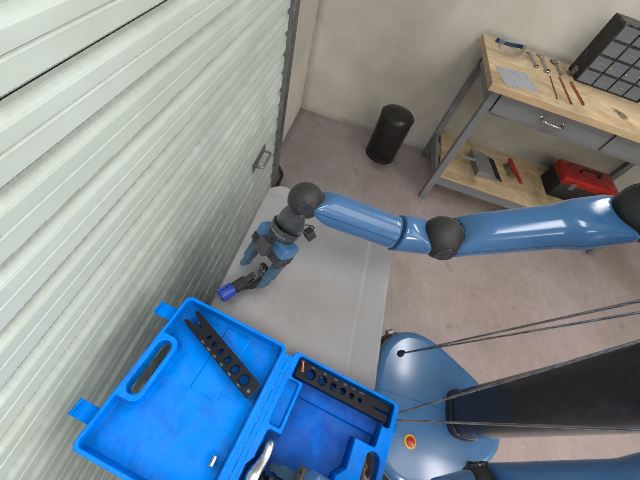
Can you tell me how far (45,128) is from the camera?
388 millimetres

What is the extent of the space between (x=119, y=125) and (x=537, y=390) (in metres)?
1.171

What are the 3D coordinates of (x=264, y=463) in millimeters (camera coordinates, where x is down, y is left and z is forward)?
(394, 98, 539)

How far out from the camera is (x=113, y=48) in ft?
1.492

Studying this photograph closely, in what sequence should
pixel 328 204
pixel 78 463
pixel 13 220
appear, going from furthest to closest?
pixel 78 463, pixel 328 204, pixel 13 220

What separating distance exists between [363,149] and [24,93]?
7.525ft

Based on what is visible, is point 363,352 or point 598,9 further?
point 598,9

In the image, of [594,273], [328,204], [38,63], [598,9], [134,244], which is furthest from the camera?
[594,273]

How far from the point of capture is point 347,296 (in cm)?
79.3

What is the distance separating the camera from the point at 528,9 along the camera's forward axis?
177.2 centimetres

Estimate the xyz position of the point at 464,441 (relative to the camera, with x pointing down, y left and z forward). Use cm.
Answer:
(77.1, -55.3, 117.1)

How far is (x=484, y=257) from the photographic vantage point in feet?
6.864

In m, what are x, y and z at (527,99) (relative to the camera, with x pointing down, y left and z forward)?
(-0.710, -1.048, 1.545)

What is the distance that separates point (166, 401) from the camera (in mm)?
577

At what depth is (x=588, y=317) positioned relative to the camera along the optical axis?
78.36 inches

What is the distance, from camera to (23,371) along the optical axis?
1.591ft

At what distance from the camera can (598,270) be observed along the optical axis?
2.258m

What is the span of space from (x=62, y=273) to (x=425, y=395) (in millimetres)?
1260

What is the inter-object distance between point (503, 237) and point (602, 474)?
38.4cm

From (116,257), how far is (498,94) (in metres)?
1.860

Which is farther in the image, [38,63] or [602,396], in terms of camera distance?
[602,396]

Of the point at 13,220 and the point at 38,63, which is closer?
the point at 38,63

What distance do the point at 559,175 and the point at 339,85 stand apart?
1718 mm
